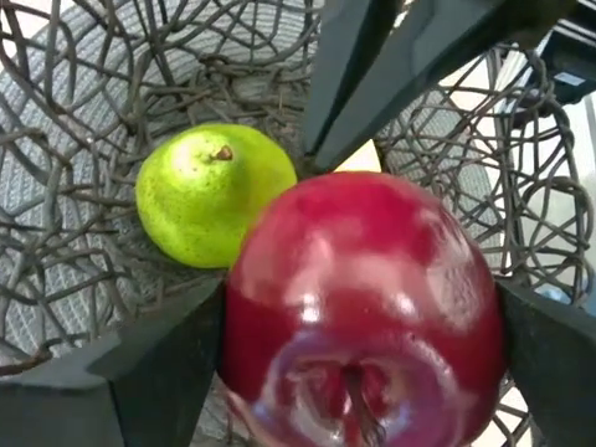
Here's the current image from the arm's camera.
If the pear is nudged a bit to the right in the camera view, does the horizontal gap between it and the red apple shrink? Answer in JSON.
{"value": "yes"}
If a tool sweeps the pear rightward in the camera image, does the pear get closer to the red apple? Answer in JSON.
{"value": "yes"}
Moving at the same steady speed straight from the camera, which could the gripper reach last, the red apple or the pear? Answer in JSON.
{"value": "the pear"}
If someone denied that the red apple is nearer the camera than the pear, would they be right or wrong? Answer in JSON.
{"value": "wrong"}
